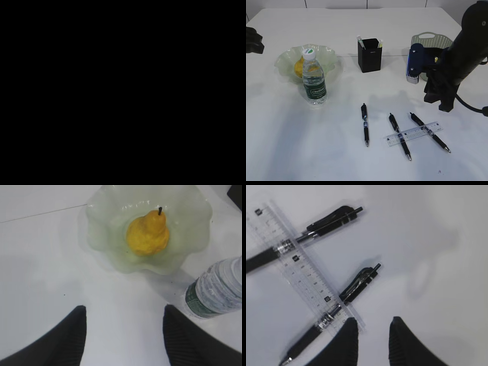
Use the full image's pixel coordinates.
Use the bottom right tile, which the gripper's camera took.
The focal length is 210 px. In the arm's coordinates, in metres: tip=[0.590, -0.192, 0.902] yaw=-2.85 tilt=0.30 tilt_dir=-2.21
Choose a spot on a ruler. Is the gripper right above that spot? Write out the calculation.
Ruler: at (301, 262)
Going straight down, the gripper lands at: (346, 278)
Offset right in the picture ≈ -0.042 m
Offset up in the picture ≈ 0.020 m
Picture right, in the arm's axes = (cos(yaw), sin(yaw)) = (cos(-2.85), sin(-2.85)) = (-0.958, -0.287)
Picture up, in the arm's axes = (-sin(yaw), cos(yaw)) = (0.287, -0.958)
Move = offset right · picture right + offset up · picture up = -0.042 · (-0.958, -0.287) + 0.020 · (0.287, -0.958) = (0.046, -0.007) m
New position = tip + move = (0.590, -0.192) + (0.046, -0.007) = (0.636, -0.199) m
Length of the move = √(0.046² + (-0.007)²) = 0.047 m
Lined up (within 0.02 m)? 0.047 ≥ 0.02, so no
